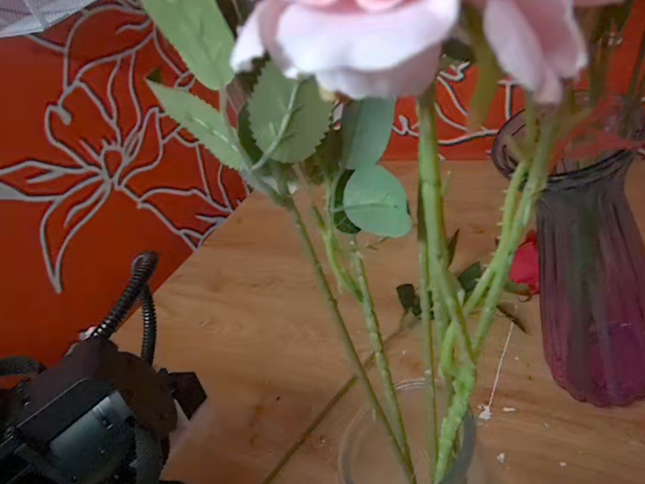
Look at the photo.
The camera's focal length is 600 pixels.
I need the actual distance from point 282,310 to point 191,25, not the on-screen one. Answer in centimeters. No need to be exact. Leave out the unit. 55
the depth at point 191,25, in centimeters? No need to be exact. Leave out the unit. 23
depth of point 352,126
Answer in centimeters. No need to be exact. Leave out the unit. 27
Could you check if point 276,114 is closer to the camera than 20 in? yes
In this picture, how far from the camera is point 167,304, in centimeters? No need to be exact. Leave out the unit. 88
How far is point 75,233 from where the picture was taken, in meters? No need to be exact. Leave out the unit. 0.90
